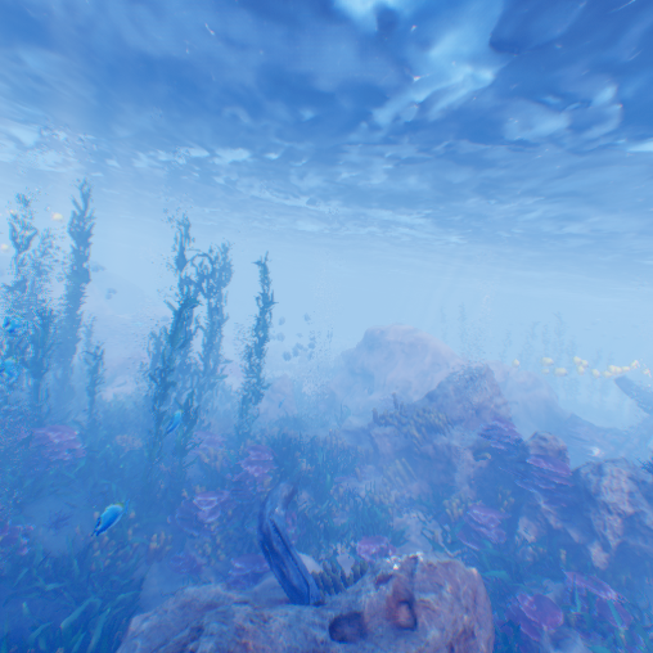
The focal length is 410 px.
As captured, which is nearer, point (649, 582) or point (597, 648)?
point (597, 648)

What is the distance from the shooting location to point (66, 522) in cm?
996

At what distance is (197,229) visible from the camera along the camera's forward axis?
46.3 meters

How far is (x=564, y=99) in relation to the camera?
11.0 meters

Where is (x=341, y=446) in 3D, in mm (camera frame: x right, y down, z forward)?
(579, 4401, 15502)

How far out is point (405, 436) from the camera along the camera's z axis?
14.1 m

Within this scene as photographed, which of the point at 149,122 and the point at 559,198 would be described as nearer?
the point at 149,122

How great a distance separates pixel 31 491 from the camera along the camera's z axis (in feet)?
33.1

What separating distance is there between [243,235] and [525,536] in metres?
41.7

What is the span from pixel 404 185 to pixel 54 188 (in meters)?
30.3

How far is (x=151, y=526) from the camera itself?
36.9ft

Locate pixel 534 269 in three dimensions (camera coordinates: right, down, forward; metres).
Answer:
(21.07, -5.89, 40.60)

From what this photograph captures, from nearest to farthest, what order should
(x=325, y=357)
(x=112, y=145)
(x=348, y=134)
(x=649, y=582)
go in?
(x=649, y=582) → (x=348, y=134) → (x=112, y=145) → (x=325, y=357)

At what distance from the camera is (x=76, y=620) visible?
8057mm

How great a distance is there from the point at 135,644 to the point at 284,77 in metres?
13.7

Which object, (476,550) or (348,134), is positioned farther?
(348,134)

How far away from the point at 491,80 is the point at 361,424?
12265mm

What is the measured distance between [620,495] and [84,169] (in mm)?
31544

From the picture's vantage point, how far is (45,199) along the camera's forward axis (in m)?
40.9

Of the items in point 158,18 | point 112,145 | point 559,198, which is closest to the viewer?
point 158,18

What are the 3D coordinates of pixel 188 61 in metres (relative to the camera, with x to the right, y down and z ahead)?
(-4.12, -7.97, 12.06)

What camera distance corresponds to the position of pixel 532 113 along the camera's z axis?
12008mm

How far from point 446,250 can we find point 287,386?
71.7 ft
